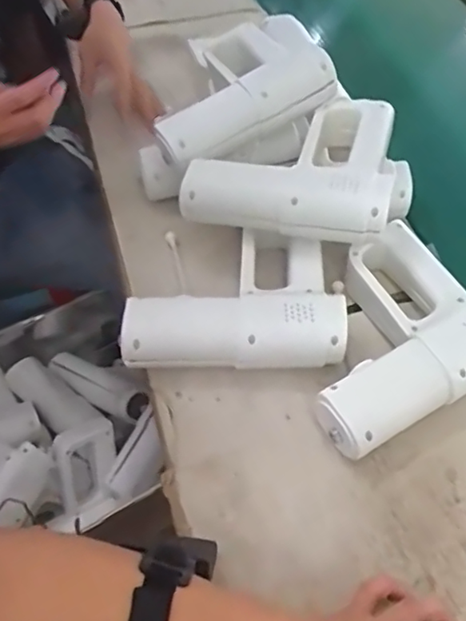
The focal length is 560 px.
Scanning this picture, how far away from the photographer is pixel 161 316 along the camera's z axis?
52.4 centimetres

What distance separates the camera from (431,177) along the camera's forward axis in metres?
1.293

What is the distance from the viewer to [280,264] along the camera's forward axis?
0.641 metres

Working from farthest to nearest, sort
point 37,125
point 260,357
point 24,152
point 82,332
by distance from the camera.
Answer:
point 82,332
point 24,152
point 37,125
point 260,357

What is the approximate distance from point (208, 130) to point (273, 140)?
0.086 m

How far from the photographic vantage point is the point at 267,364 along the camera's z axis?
536 millimetres

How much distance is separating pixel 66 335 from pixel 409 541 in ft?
2.634

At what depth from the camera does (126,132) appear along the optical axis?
0.726m

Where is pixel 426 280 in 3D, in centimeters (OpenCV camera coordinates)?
(20.2, -3.2, 58.4)

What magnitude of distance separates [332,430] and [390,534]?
94 mm

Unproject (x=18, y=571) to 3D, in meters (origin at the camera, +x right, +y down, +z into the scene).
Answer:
(-0.133, 0.162, 0.355)

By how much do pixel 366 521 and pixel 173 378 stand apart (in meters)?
0.216

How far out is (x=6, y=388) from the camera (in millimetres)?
920

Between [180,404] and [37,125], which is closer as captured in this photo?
[180,404]

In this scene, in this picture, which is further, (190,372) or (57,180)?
(57,180)

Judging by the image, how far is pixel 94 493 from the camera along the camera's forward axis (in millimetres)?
870

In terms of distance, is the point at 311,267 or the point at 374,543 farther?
the point at 311,267

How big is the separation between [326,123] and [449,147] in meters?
0.767

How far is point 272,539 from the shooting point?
0.466m

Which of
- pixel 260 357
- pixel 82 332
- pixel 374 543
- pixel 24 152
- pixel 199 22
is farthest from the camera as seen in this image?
pixel 82 332

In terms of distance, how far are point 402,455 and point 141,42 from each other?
75.0 centimetres

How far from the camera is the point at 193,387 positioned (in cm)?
54.8

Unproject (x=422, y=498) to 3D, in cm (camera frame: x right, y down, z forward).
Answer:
(16.2, 16.0, 48.3)
